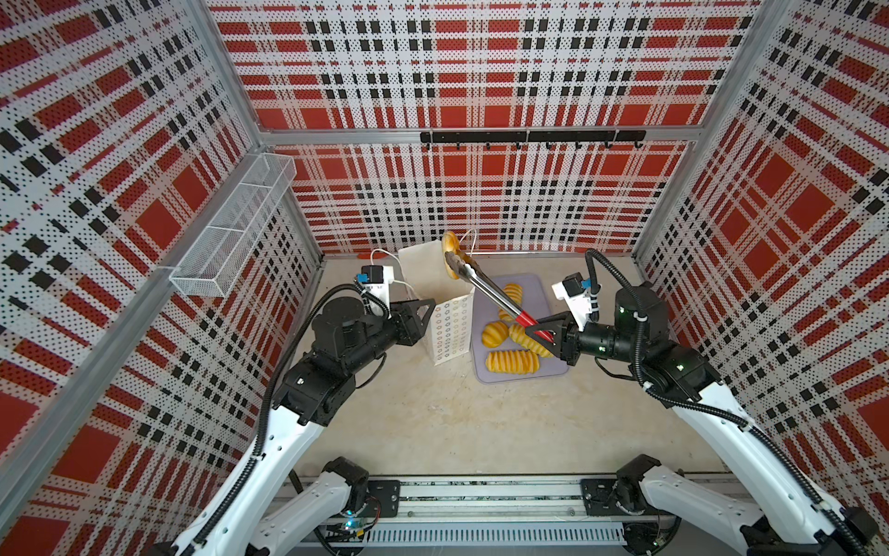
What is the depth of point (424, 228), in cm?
121.5
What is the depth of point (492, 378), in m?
0.926
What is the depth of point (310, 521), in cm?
55.2
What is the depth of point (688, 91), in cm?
84.9
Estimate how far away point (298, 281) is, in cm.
116.1
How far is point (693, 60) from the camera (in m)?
0.792
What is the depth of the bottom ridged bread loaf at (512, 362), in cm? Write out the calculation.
Opposite edges: (485, 362), (540, 362)
True size ≈ 14.9 cm
Apparent size = 540 - 485 = 55 px
Focal length ≈ 340 px
Depth = focal length · true size / apparent size = 340 · 14.9 / 55 = 92.1 cm
